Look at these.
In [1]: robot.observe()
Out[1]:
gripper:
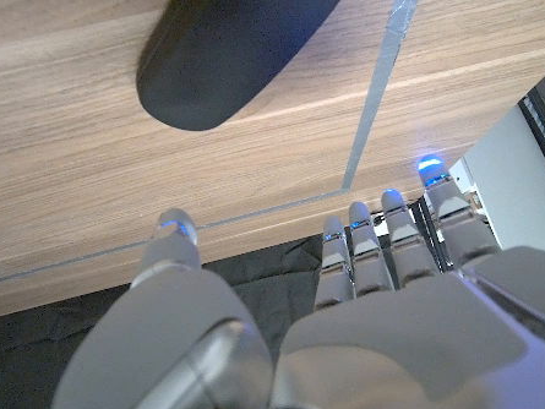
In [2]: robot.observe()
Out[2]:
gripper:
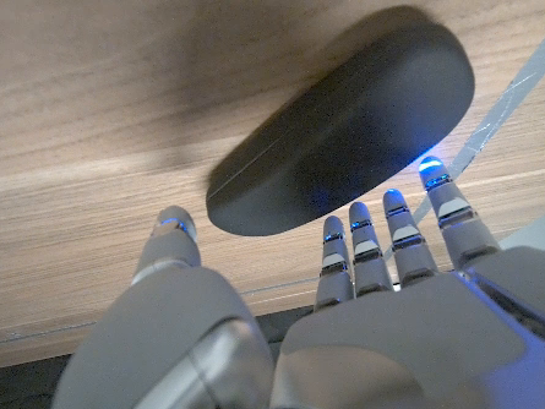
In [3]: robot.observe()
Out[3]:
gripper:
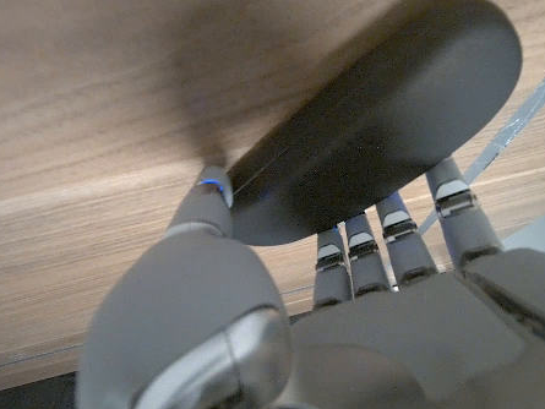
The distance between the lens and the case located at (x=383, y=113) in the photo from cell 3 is 9.8 centimetres.
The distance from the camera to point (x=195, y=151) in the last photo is 14.2 centimetres.
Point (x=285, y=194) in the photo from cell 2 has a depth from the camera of 15.6 centimetres.
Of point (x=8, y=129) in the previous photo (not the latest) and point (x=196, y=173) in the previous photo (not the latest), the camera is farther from point (x=196, y=173) in the previous photo (not the latest).
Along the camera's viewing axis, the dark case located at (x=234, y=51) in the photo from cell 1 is 16.9 centimetres out.
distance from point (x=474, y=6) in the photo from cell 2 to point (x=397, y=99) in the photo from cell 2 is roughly 4.6 centimetres
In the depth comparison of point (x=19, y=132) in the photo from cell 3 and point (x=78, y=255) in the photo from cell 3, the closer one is point (x=19, y=132) in the photo from cell 3.
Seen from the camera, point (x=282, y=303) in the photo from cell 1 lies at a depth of 80.1 centimetres.
